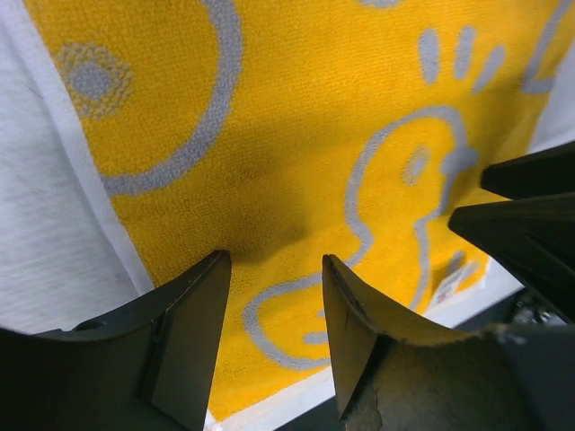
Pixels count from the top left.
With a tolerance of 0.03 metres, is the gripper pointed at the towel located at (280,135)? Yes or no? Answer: No
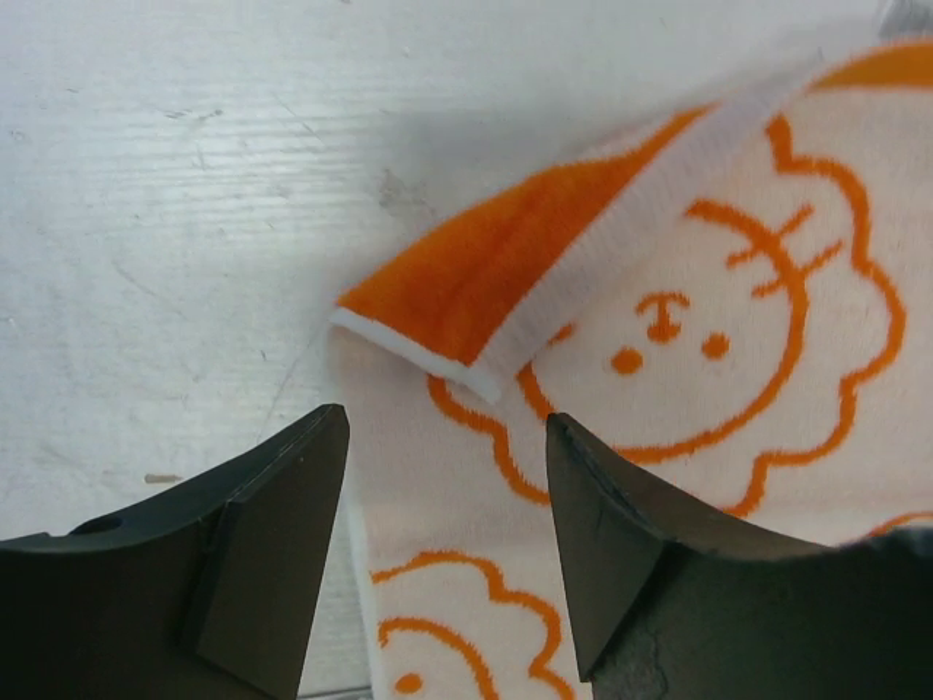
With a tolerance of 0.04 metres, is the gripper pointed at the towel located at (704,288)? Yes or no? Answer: No
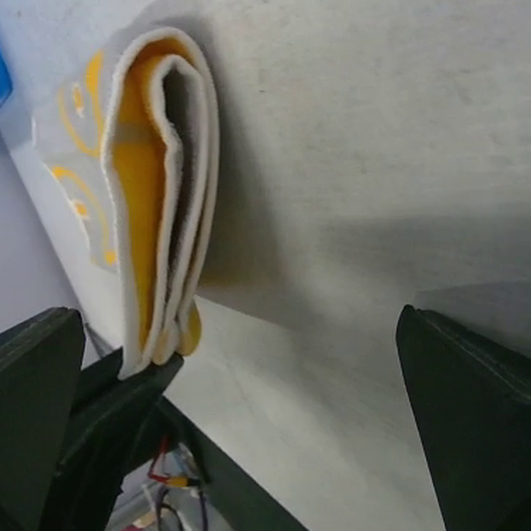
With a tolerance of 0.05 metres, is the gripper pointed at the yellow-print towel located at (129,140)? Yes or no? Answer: Yes
